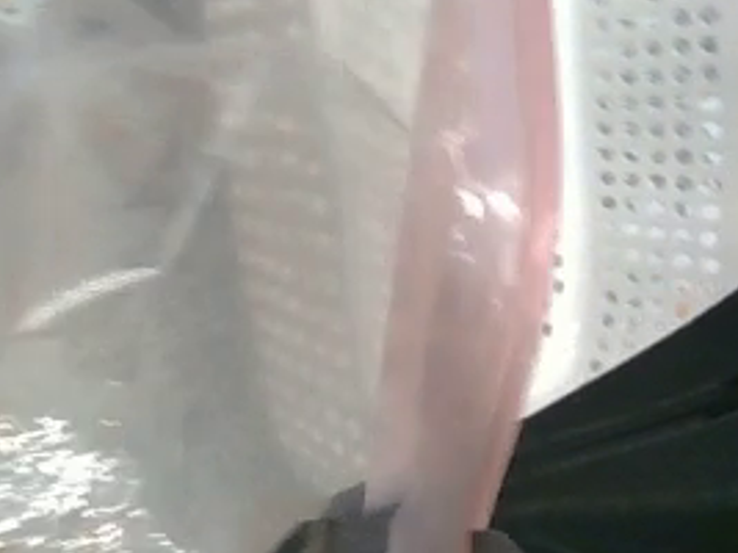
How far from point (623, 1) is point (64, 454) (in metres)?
0.288

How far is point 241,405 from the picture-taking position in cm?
36.5

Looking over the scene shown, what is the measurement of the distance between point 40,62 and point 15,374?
92 mm

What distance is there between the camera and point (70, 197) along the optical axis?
0.338 m

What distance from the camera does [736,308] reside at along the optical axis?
0.619 ft

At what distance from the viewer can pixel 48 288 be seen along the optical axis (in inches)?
13.16

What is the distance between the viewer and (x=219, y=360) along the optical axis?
364 millimetres

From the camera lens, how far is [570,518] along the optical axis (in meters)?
0.181

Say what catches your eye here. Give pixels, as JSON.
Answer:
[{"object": "zipper", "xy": [482, 158]}]

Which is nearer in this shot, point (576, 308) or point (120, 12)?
point (120, 12)

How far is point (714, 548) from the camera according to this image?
0.594 ft

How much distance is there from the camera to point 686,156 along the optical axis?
0.464 meters

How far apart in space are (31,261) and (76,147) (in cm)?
3.7

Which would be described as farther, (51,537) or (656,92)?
(656,92)

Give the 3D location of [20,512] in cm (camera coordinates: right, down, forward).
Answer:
(-10.8, 7.3, 33.2)

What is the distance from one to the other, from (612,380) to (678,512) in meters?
0.028

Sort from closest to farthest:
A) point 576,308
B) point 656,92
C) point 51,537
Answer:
point 51,537 → point 656,92 → point 576,308

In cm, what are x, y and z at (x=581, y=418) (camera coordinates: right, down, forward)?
(3.8, 2.5, 19.1)
